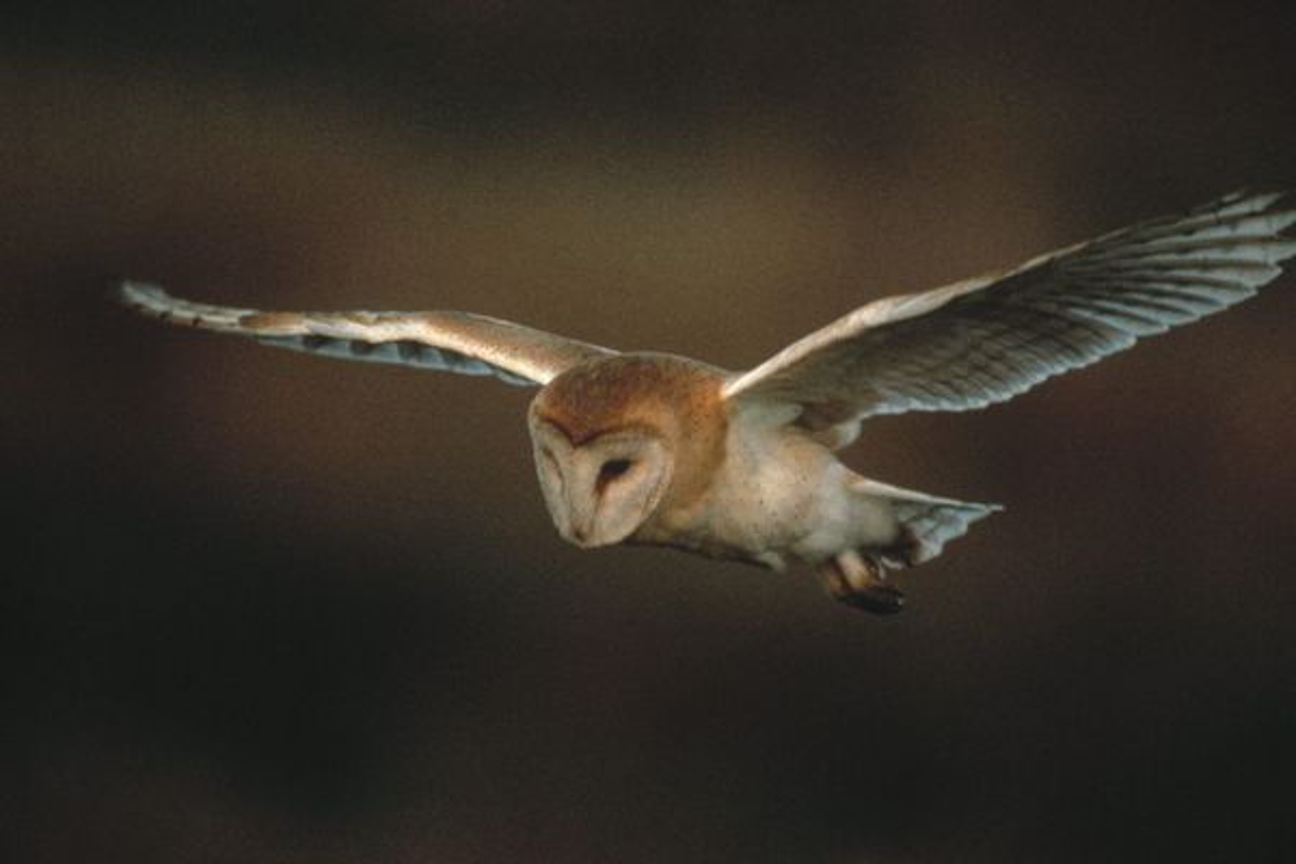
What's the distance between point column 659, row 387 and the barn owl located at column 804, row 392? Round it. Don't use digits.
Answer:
Eleven centimetres
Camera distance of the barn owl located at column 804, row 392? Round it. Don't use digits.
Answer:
One hundred ninety-six centimetres
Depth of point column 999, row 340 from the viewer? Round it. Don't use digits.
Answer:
One hundred ninety-four centimetres
